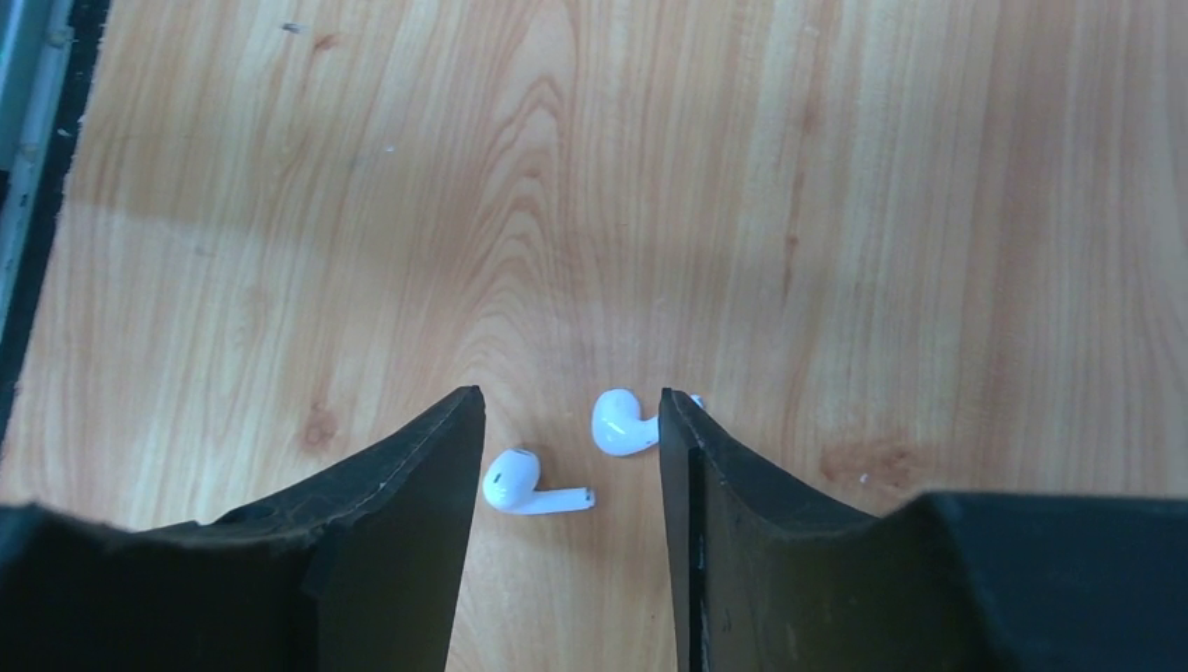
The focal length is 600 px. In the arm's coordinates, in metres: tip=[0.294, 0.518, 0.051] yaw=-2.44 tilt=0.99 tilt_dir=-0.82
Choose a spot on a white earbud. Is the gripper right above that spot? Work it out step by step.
White earbud: at (513, 475)
Spot straight below the gripper: (578, 404)
Error right in the picture ≈ -0.018 m
Error up in the picture ≈ -0.020 m
Picture right, in the arm's axes = (cos(yaw), sin(yaw)) = (cos(-2.44), sin(-2.44)) = (-0.764, -0.645)
Picture up, in the arm's axes = (-sin(yaw), cos(yaw)) = (0.645, -0.764)
Move = error right · picture right + error up · picture up = -0.018 · (-0.764, -0.645) + (-0.020) · (0.645, -0.764) = (0.001, 0.027) m
New position = tip + move = (0.294, 0.518) + (0.001, 0.027) = (0.295, 0.545) m
Length of the move = √(0.001² + 0.027²) = 0.027 m
Lined up (within 0.02 m)? 0.027 ≥ 0.02, so no
